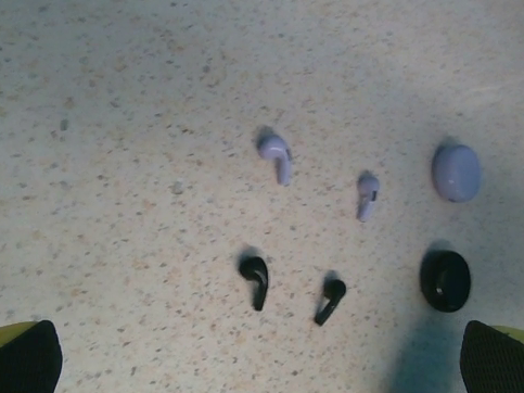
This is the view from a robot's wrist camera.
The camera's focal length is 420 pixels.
Input: Within 0.04 metres, is the end effector aimed at the lavender earbud @ x=272, y=148?
Output: Yes.
Input: how far is the lavender earbud @ x=272, y=148 in front of gripper along the direction its pointing
Round it.
Output: 0.17 metres.
